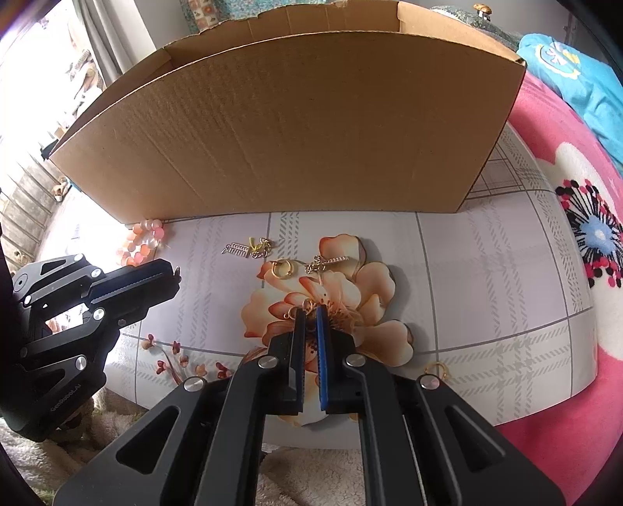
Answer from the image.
**Estimate how far from the lens the cardboard box seen at 288,129 is. Measure in centimetres. Roughly is fine. Say it as you would aloud.**
nine centimetres

**5 centimetres: is the floral mat seen at 487,273 farther than that from the camera? (yes/no)**
yes

**What's the range from the camera to the gold earring seen at 308,304? Measure in centimetres. Roughly is fine. Say it as you would aloud.**
thirteen centimetres

